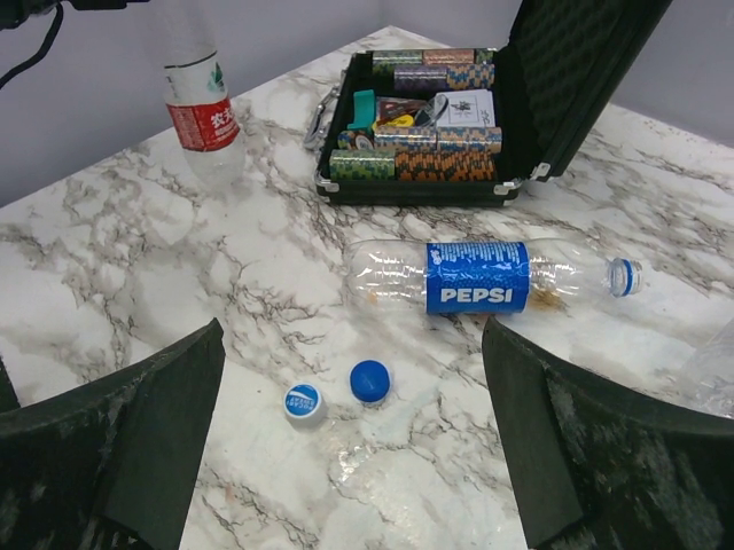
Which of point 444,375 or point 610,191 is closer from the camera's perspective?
point 444,375

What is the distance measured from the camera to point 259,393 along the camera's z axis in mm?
350

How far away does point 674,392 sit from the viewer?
326mm

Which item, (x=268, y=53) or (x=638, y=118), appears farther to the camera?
(x=268, y=53)

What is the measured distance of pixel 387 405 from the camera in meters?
0.337

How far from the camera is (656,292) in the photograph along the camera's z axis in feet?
1.259

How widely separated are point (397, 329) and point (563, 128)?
22.2cm

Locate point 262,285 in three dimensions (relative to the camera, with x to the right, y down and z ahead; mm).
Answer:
(-101, 8, 421)

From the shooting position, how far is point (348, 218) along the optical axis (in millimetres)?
472

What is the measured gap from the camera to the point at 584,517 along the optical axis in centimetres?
8.0

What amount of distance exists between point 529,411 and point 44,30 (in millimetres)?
637

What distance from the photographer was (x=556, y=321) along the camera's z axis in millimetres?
372

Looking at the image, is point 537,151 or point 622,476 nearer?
point 622,476

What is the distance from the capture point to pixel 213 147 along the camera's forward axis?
1.417ft

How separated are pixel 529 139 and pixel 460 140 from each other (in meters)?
0.070

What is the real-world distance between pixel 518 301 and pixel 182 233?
346 millimetres

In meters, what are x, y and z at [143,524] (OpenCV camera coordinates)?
(-0.049, 0.054, 0.097)
